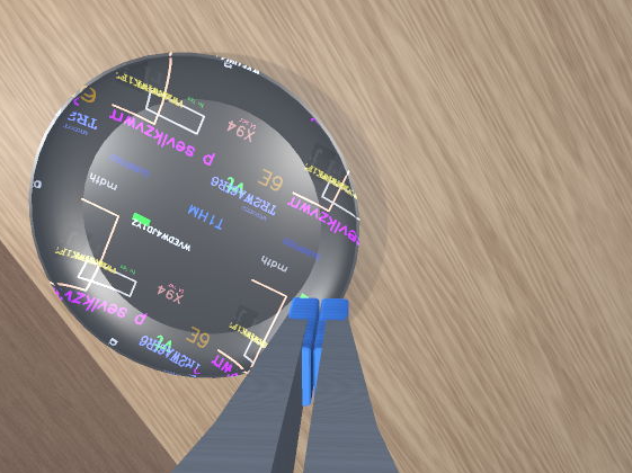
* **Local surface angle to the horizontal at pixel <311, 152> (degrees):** 23
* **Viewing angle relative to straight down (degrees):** 16
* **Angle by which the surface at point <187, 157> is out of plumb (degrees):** 90
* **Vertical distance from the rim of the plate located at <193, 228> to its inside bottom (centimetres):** 1.9
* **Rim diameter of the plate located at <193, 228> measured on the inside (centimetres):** 26.8
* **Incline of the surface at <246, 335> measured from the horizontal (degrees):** 20
